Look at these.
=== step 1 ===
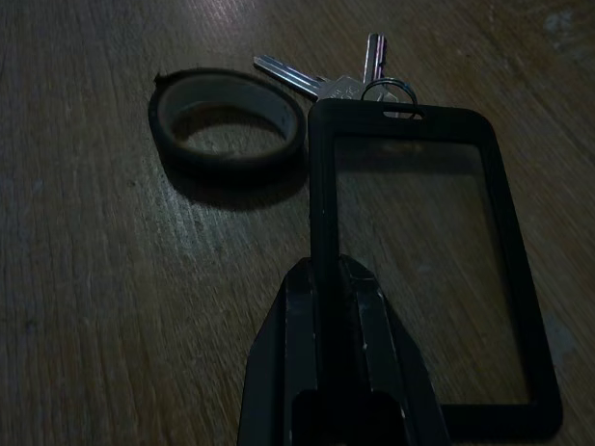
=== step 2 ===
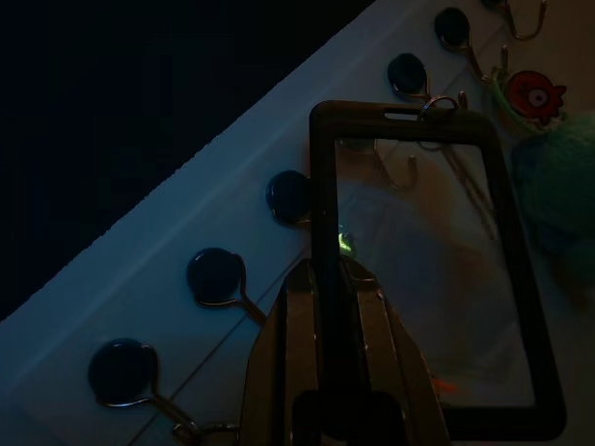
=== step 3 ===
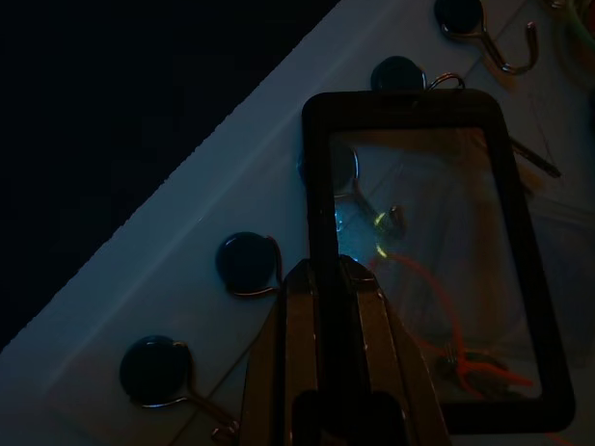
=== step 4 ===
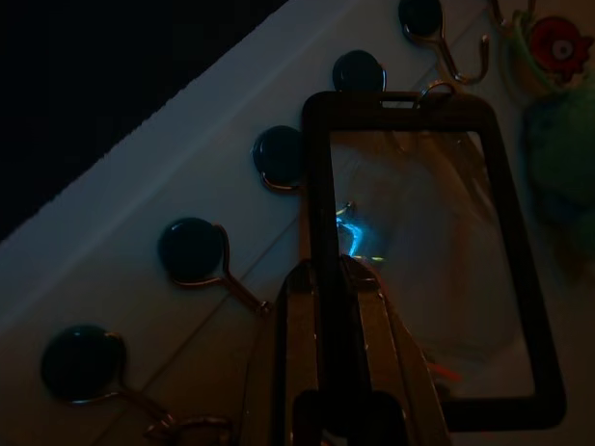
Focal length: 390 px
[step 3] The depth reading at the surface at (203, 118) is 13.3 cm.
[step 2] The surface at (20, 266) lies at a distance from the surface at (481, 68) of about 23.9 cm.
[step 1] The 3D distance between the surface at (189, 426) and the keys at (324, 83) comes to 11.8 cm.
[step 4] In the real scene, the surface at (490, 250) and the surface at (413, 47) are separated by 9.0 cm, point to point.
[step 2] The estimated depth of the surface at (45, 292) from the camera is 12.3 cm.
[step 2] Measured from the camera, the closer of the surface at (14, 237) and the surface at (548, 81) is the surface at (14, 237).
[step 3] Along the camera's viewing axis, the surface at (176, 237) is 12.3 cm out.
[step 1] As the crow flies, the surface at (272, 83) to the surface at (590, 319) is 13.5 cm.
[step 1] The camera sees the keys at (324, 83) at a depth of 14.2 cm.
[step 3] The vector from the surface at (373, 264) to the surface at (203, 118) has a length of 7.6 cm.
